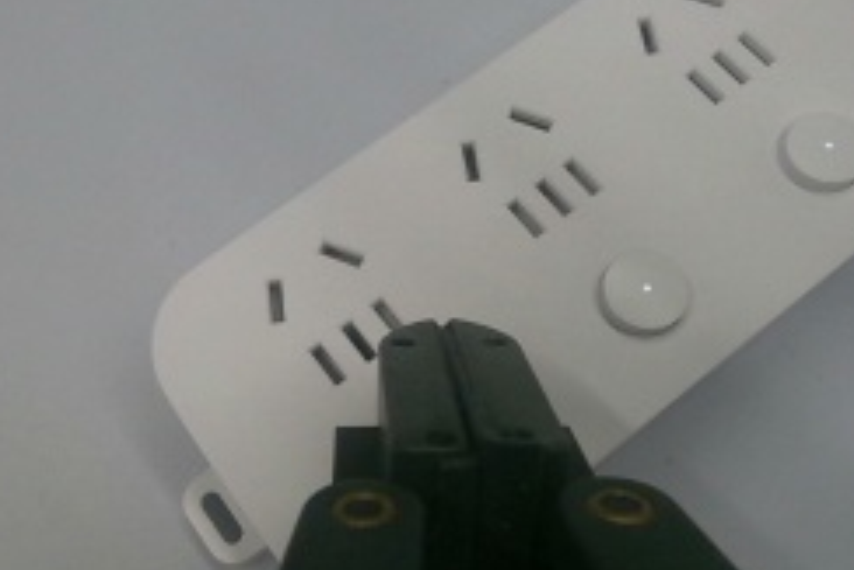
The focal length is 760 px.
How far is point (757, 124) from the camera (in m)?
0.132
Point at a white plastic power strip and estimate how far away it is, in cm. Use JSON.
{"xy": [652, 173], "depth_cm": 13.0}
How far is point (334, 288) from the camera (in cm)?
12.7
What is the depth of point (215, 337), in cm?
12.6
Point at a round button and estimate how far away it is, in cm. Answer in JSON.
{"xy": [645, 285], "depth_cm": 12.4}
